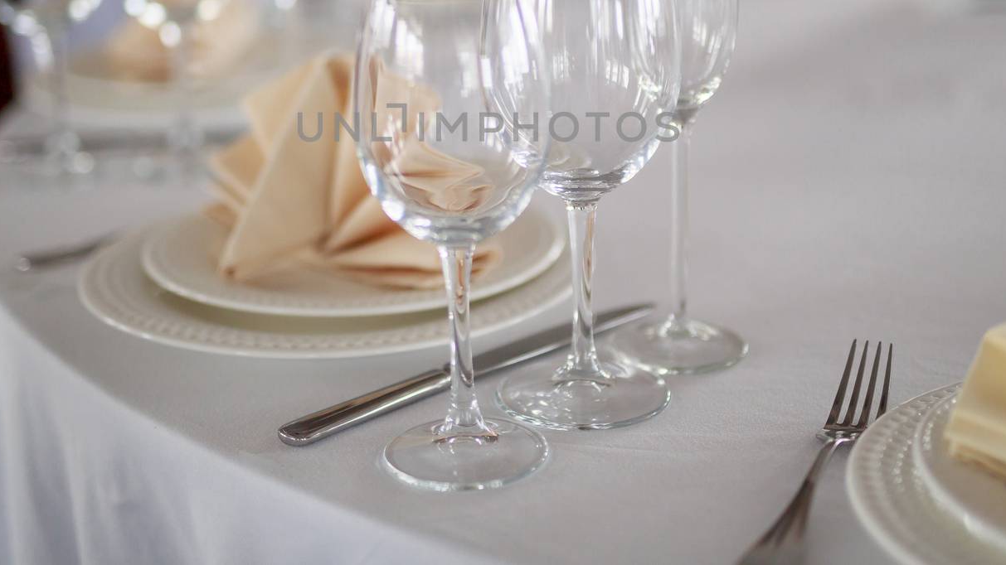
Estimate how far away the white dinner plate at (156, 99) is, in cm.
151.7
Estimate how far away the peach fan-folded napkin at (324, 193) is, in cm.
101.0
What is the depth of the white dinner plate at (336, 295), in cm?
97.4
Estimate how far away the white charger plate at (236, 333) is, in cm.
92.0
